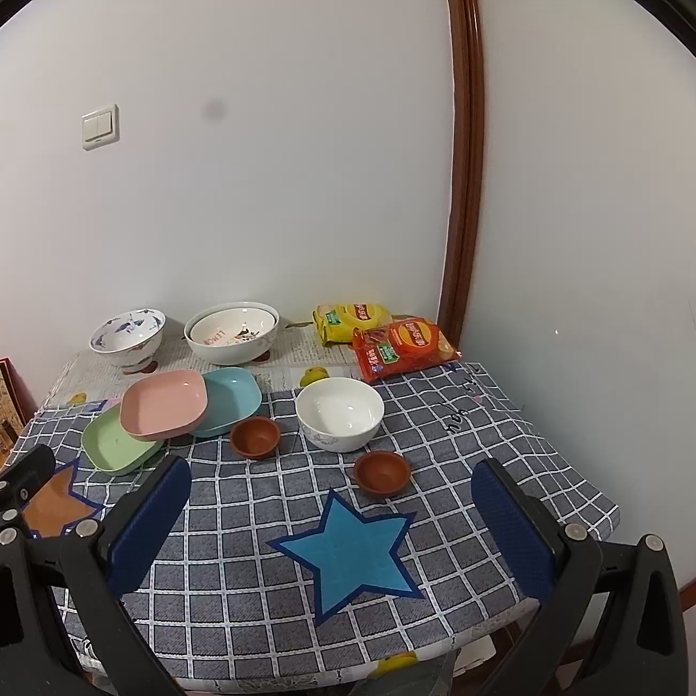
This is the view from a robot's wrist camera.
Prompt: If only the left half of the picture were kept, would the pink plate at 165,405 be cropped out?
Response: no

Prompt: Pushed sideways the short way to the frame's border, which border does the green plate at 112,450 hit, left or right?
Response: left

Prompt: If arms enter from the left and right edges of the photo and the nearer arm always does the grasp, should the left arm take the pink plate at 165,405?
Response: yes

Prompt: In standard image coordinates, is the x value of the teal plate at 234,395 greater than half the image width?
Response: no

